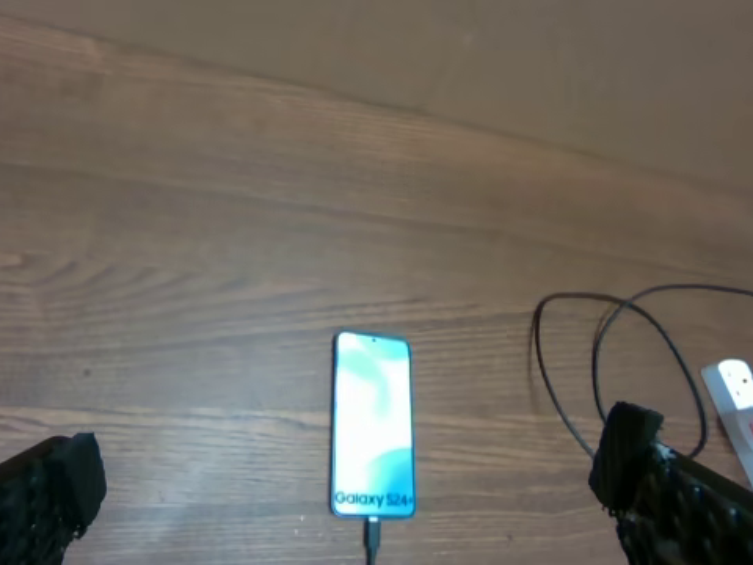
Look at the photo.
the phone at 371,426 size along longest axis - 15.5 cm
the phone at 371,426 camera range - 44.5 cm
